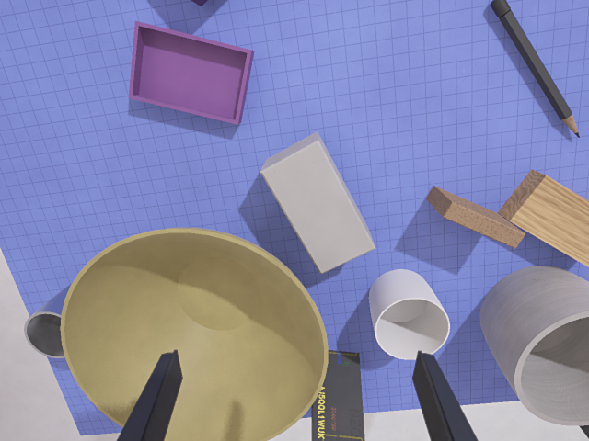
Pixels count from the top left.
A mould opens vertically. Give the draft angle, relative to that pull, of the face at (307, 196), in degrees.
90

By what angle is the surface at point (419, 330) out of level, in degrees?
88

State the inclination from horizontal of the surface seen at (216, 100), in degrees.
0

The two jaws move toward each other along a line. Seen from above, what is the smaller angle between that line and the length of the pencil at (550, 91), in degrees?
50

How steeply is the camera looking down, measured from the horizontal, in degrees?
70

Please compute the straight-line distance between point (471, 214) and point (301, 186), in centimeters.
11.9

